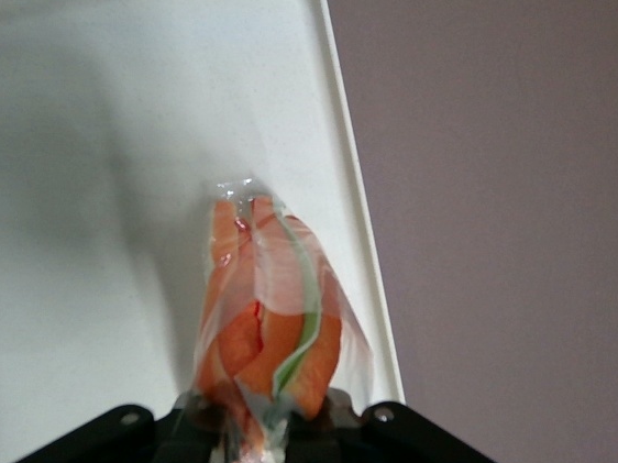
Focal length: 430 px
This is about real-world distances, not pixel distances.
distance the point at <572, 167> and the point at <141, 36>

My estimate is 25.1 centimeters.

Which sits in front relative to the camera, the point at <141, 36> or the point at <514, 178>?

Going with the point at <141, 36>.

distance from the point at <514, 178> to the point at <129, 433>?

Approximately 23.5 centimeters.

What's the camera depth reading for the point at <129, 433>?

About 9.8 centimeters.

